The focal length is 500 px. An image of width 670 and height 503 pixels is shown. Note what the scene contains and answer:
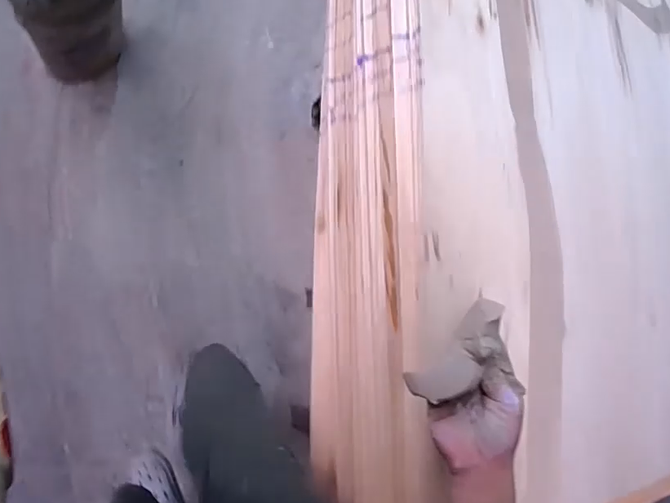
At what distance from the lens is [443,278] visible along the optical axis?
635 mm

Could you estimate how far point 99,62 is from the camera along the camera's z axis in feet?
3.896

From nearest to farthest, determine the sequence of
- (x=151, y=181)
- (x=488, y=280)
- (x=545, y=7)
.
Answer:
(x=488, y=280) → (x=545, y=7) → (x=151, y=181)

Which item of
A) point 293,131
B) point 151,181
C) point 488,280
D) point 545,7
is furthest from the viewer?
point 293,131

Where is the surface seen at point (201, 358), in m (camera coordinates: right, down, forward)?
(-0.222, 0.175, 0.793)

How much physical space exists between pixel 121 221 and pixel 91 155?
209 millimetres

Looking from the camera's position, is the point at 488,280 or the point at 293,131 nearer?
the point at 488,280

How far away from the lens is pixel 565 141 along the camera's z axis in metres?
0.721

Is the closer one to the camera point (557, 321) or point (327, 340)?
point (557, 321)

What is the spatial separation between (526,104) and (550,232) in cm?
20.0

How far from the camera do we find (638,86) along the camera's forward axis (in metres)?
0.808

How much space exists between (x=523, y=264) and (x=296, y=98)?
1004 millimetres

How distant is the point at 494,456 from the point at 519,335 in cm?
27.2

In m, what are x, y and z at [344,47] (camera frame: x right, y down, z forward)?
(0.012, -0.373, 0.864)

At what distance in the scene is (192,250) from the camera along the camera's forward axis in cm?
129.8

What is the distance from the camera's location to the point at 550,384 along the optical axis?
0.679 meters

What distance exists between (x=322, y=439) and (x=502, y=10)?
2.660 ft

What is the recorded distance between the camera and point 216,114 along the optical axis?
135.2cm

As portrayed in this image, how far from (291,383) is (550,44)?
107.6cm

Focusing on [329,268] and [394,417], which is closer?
[394,417]

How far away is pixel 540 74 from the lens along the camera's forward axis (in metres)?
0.718

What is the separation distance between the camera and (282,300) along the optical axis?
4.566ft

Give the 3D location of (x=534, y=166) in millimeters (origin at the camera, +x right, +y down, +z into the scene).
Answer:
(296, -128, 697)
